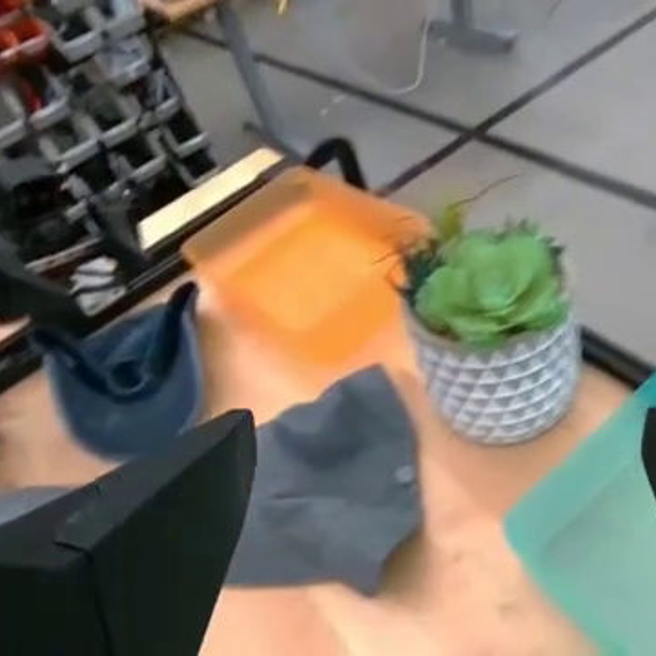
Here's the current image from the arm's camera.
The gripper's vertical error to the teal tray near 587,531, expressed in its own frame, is 22 centimeters down.
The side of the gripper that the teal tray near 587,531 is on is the right.
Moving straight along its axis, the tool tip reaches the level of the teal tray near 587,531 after 25 centimeters.
